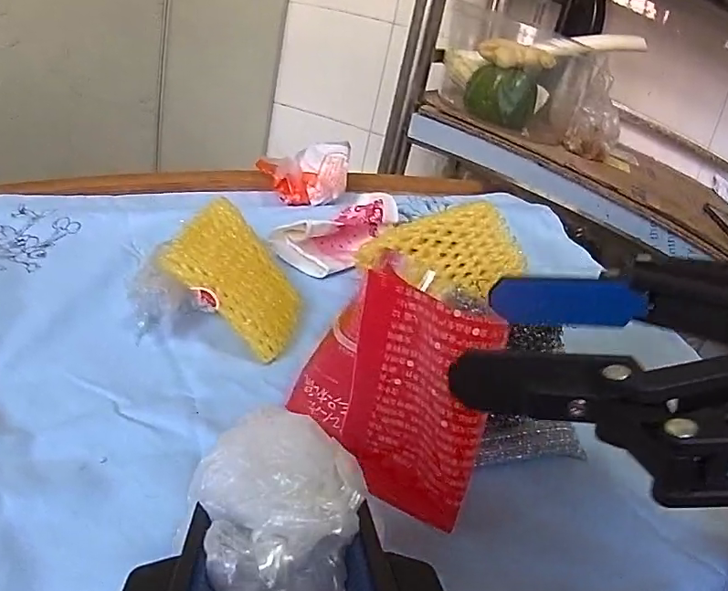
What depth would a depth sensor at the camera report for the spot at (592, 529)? The camera is 24.2 cm from the spot at (592, 529).
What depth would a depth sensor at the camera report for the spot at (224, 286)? The camera is 27.3 cm from the spot at (224, 286).
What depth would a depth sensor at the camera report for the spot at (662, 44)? The camera is 86.7 cm from the spot at (662, 44).
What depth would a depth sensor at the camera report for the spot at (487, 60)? The camera is 68.7 cm from the spot at (487, 60).
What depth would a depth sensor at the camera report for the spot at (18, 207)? The camera is 35.8 cm from the spot at (18, 207).
